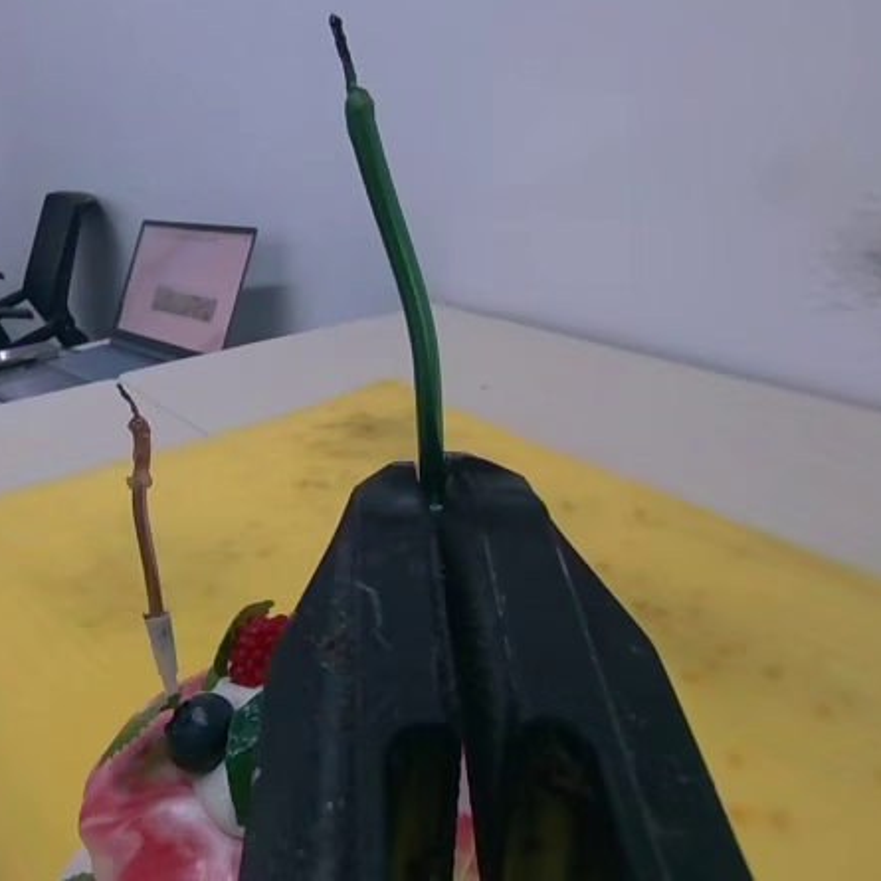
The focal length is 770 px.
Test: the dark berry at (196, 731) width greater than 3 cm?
No.
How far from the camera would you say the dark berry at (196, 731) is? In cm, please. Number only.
15.0
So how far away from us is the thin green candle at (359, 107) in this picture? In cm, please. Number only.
8.6
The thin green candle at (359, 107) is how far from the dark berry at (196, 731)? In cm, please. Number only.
12.1
